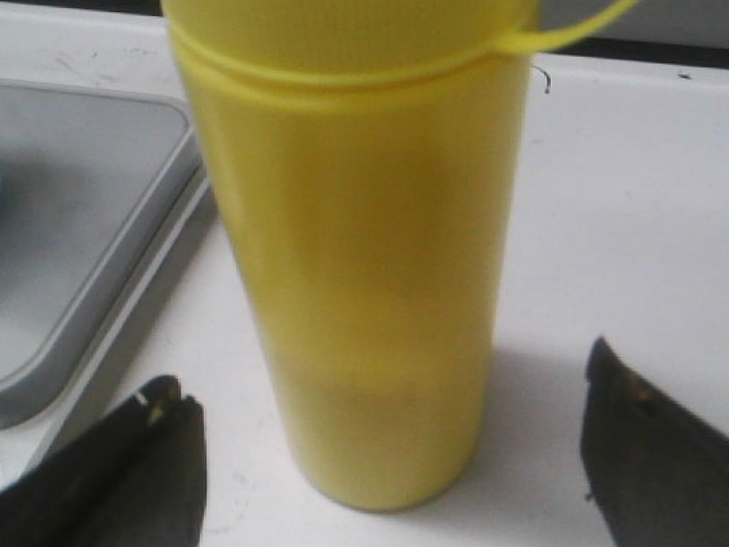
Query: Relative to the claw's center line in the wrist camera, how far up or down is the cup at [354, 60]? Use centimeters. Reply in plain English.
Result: It's 6.2 centimeters up.
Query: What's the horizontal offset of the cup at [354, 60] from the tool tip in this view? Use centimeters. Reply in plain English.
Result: Approximately 0.6 centimeters to the left.
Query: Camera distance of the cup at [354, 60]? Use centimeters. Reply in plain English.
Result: Roughly 9.1 centimeters.
